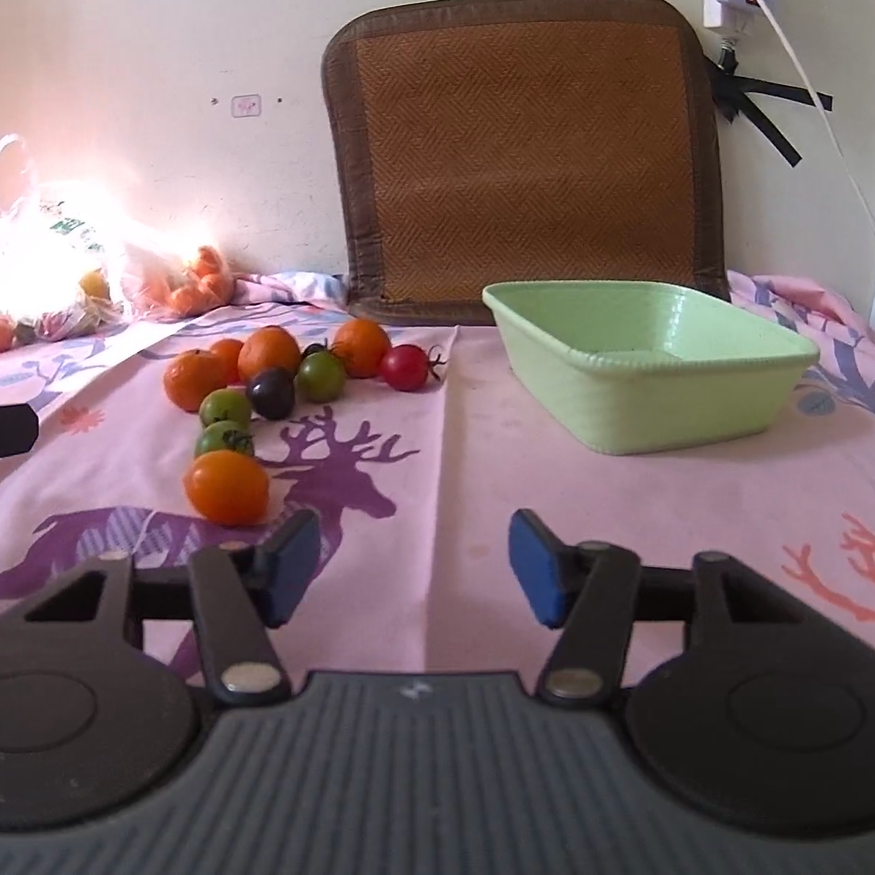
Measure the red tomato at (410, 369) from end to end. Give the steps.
Physical size ≈ 3.0 cm
Edge pixels: (383, 356), (429, 379)
Size in pixels = sqrt((429 - 383)^2 + (379 - 356)^2) = 51 px
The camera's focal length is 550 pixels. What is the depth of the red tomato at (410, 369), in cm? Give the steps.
Distance = focal length * physical size / size in pixels = 550 * 3.0 / 51 = 32.4 cm
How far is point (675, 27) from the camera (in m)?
0.399
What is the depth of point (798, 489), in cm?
21.6
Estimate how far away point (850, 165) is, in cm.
43.1
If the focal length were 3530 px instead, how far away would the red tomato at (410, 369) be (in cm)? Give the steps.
Distance = focal length * physical size / size in pixels = 3530 * 3.0 / 51 = 207.6 cm
